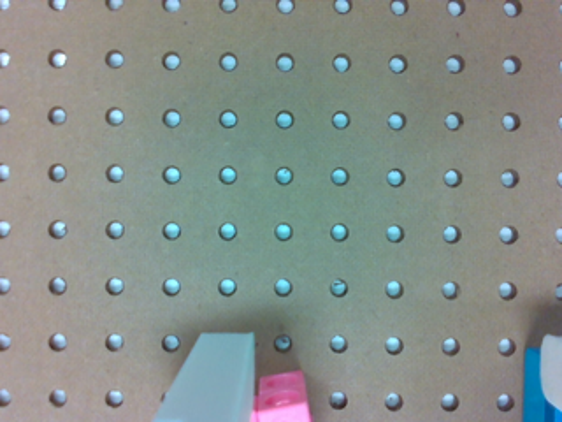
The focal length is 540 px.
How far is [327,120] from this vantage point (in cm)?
24.2

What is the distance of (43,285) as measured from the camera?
0.796 ft

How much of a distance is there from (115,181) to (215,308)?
72 mm

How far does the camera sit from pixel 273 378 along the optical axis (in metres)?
0.239

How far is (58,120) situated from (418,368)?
19.6cm

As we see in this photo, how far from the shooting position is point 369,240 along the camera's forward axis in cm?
24.3

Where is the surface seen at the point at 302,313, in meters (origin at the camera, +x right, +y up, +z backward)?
(0.009, -0.047, -0.244)

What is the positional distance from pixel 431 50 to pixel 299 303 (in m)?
0.128

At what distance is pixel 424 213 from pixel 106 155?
0.145m

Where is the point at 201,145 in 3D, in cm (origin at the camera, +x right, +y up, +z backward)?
(-3.6, 2.9, -24.2)

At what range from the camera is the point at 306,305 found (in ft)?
0.799

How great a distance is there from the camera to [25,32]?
0.240 metres

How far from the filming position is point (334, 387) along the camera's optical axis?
244mm

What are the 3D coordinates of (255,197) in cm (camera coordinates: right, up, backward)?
(-1.2, 0.5, -24.2)

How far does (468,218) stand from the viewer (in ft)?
0.799

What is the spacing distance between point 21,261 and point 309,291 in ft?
0.424

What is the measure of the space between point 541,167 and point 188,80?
16.3 cm

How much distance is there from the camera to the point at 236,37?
0.790 ft
